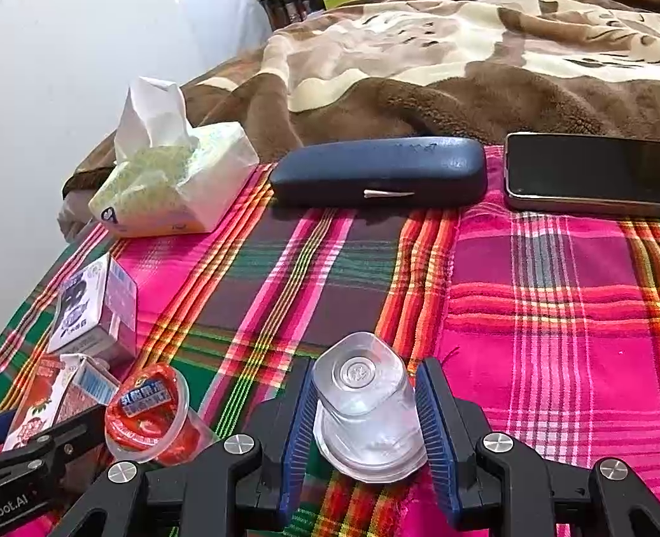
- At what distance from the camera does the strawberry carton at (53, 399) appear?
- 0.159 m
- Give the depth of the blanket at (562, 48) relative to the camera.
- 0.550 m
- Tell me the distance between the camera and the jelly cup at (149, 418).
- 0.140 m
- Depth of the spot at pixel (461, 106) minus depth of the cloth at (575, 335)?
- 0.224 m
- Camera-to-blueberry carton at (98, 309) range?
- 0.198 m
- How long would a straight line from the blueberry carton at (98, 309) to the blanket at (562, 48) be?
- 0.791 m
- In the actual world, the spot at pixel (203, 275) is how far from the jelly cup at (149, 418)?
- 0.125 m
